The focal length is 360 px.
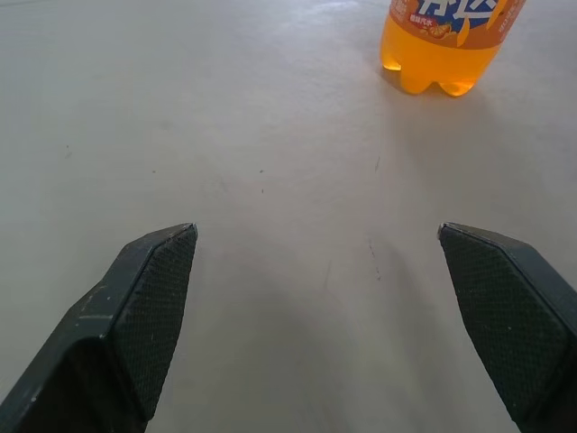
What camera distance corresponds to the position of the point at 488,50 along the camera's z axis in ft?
0.535

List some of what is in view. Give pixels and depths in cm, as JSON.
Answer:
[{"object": "orange-drink bottle", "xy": [446, 41], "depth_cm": 16.0}]

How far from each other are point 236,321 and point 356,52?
17.4cm

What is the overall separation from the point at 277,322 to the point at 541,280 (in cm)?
6.8

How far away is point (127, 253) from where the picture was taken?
0.074m

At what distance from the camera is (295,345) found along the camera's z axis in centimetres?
10.4

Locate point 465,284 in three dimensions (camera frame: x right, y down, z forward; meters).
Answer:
(0.044, 0.017, 0.088)

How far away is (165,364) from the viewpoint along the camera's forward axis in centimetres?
7.5

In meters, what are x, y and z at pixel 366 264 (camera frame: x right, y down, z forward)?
(0.027, 0.016, 0.123)

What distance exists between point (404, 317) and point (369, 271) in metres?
0.019

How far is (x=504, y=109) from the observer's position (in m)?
0.186

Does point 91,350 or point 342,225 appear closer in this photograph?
point 91,350

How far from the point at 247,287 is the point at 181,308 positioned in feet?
0.097

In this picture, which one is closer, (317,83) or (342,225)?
(342,225)

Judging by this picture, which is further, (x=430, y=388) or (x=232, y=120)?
(x=232, y=120)

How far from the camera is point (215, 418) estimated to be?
8.2 centimetres

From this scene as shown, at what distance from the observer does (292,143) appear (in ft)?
0.515

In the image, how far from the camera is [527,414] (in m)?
0.064
